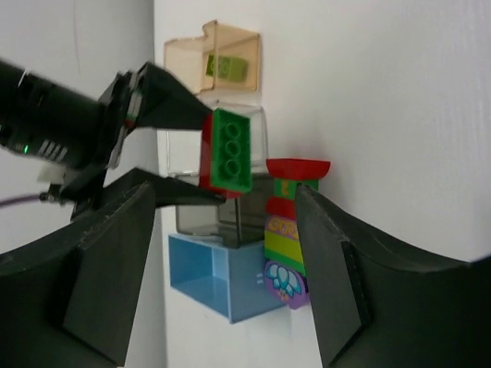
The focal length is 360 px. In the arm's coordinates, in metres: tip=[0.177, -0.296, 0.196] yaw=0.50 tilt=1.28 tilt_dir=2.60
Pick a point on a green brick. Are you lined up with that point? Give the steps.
Green brick: pixel (231, 128)
Spot straight below the gripper: (463, 186)
Offset right in the picture ≈ -0.120 m
Offset up in the picture ≈ 0.048 m
Picture right, in the arm's axes = (cos(yaw), sin(yaw)) = (cos(0.50), sin(0.50)) = (0.878, 0.479)
Picture up, in the arm's axes = (-sin(yaw), cos(yaw)) = (-0.479, 0.878)
Move = offset right · picture right + offset up · picture up = -0.120 · (0.878, 0.479) + 0.048 · (-0.479, 0.878) = (-0.128, -0.015) m
Goal = tip + move = (0.177, -0.296) + (-0.128, -0.015) = (0.049, -0.311) m
Distance to move = √((-0.128)² + (-0.015)²) = 0.129 m
Lined up (within 0.02 m)? 0.129 ≥ 0.02, so no
